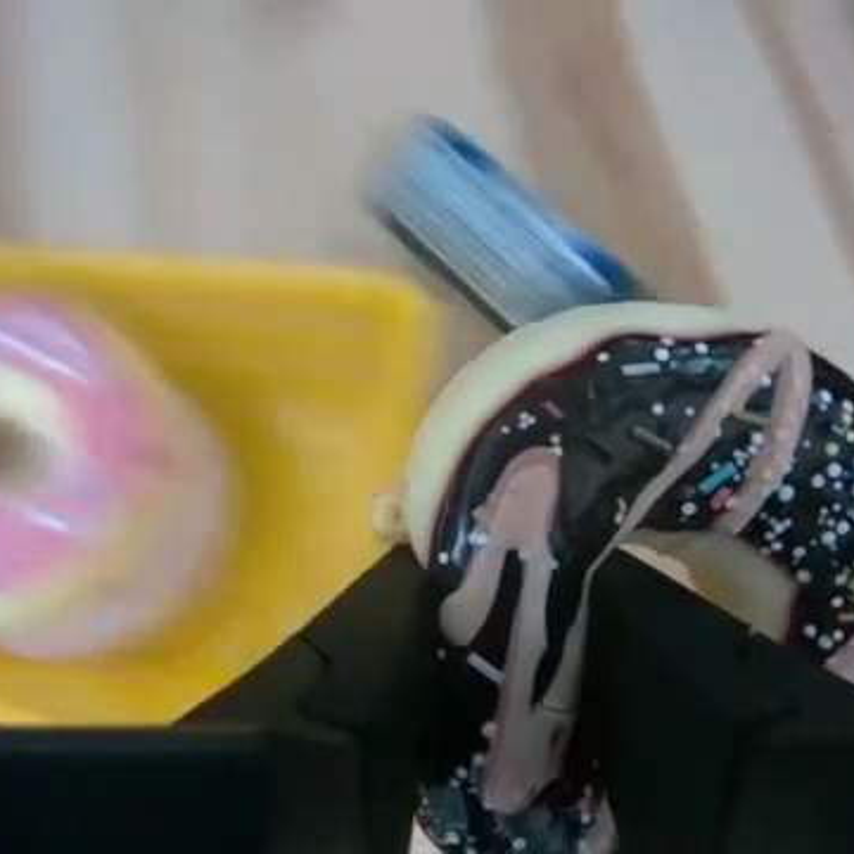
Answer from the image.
Given the pink-iced donut at (27, 475) and the chocolate-iced donut at (653, 423), the closer one to the gripper is the chocolate-iced donut.
